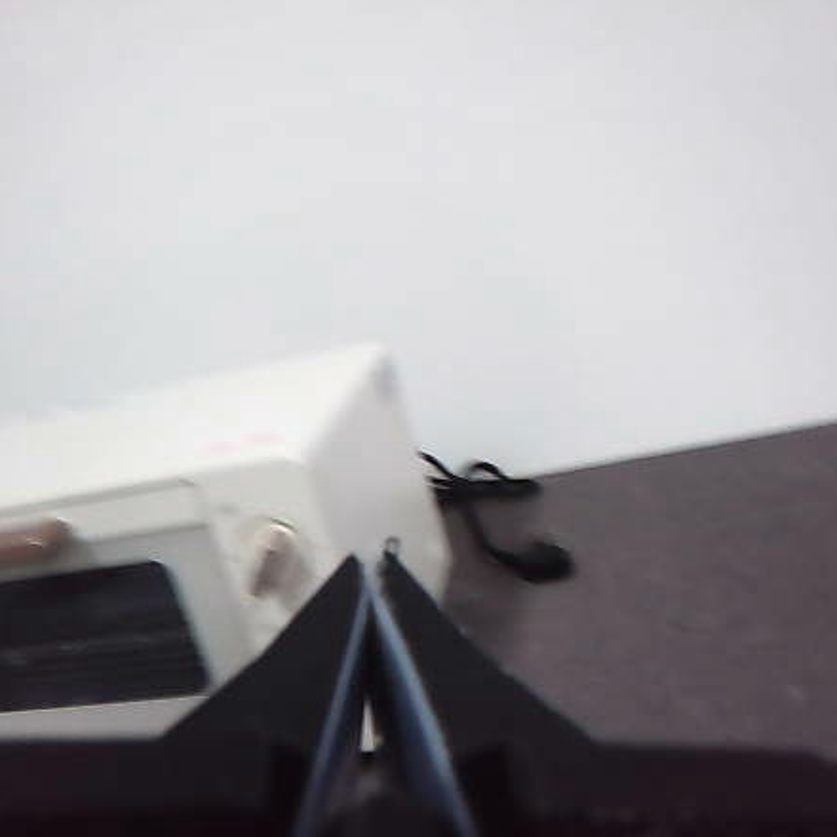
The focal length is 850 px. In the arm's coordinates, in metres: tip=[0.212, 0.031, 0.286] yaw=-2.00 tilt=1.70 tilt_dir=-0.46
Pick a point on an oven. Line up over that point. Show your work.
Oven: pixel (94, 564)
Where the gripper would land: below the image
Offset right in the image ~ -0.181 m
Offset up in the image ~ 0.322 m
Image right, in the arm's axes = (cos(yaw), sin(yaw)) = (cos(-2.00), sin(-2.00)) = (-0.416, -0.909)
Image up, in the arm's axes = (-sin(yaw), cos(yaw)) = (0.909, -0.416)
Move = offset right * image right + offset up * image up = -0.181 * (-0.416, -0.909) + 0.322 * (0.909, -0.416) = (0.368, 0.031) m
Goal = tip + move = (0.212, 0.031) + (0.368, 0.031) = (0.580, 0.062) m
Distance to move = sqrt(0.368**2 + 0.031**2) = 0.369 m
Lined up already (within 0.02 m)? 0.369 >= 0.02, so no
